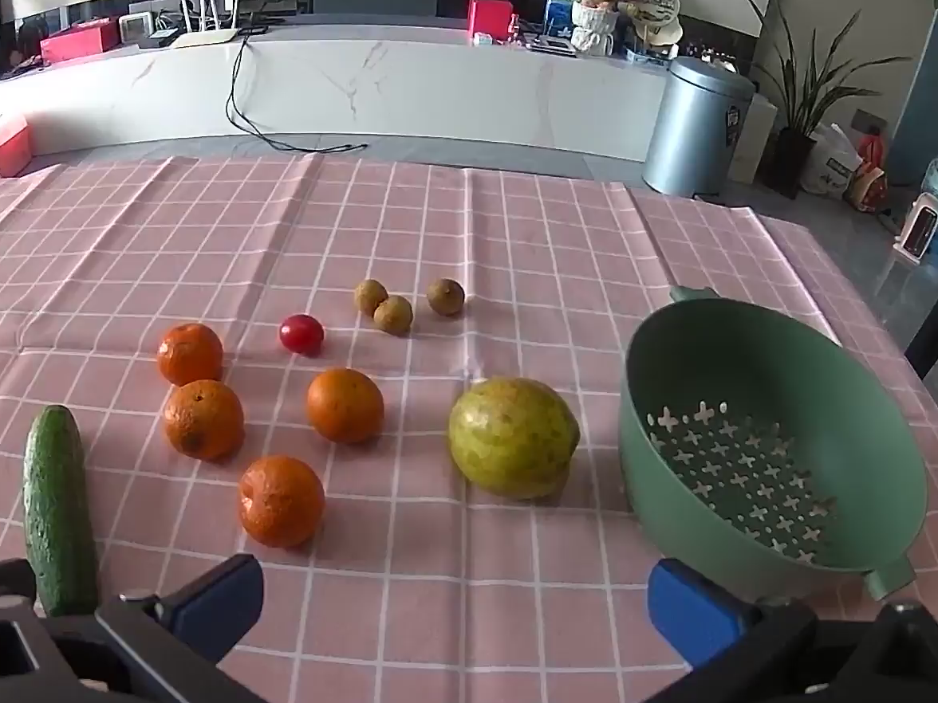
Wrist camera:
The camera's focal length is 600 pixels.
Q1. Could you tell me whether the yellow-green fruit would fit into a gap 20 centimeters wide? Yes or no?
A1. yes

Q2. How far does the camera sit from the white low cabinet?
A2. The white low cabinet sits 154.7 centimeters from the camera.

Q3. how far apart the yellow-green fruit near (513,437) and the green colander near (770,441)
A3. The straight-line distance between the yellow-green fruit and the green colander is 21.4 centimeters.

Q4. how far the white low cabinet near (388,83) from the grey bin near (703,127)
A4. Between the white low cabinet and the grey bin, the distance is 90.4 centimeters.

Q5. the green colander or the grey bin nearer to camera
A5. Comparing the green colander and the grey bin, the smaller distance from the camera belongs to the green colander.

